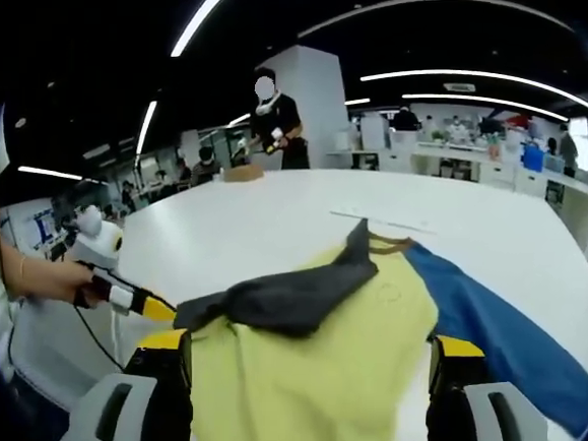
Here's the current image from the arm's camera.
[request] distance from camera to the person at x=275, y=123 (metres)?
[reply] about 1.650 metres
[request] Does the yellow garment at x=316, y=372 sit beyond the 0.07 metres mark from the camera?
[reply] yes
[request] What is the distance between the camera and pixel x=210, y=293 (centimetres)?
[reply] about 31.4 centimetres
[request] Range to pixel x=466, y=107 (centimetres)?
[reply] about 341.3 centimetres
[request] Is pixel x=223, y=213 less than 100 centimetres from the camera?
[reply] yes
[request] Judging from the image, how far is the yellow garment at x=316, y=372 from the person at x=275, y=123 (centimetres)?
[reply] about 176.9 centimetres
